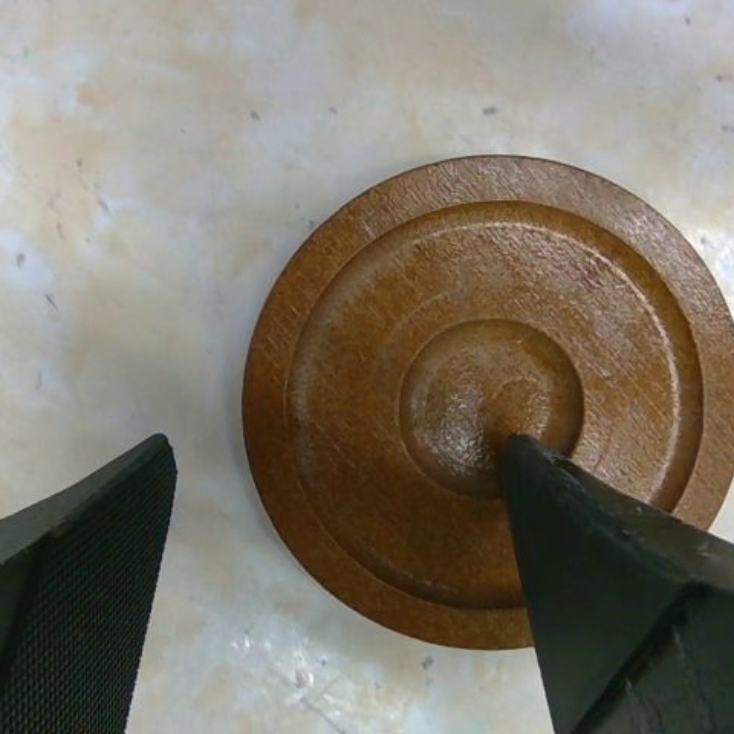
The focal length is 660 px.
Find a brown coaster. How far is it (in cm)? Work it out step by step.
Pixel: (496, 306)
Edge pixels: (277, 530), (694, 253)
Span in pixels = √((694 − 277)² + (530 − 253)²) = 501 px
Real span ≈ 11.3 cm
Depth = focal length × real span / span in pixels = 660 × 11.3 / 501 = 14.9 cm
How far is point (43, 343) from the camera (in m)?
0.16
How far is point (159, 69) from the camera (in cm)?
15.4
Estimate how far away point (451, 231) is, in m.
0.15
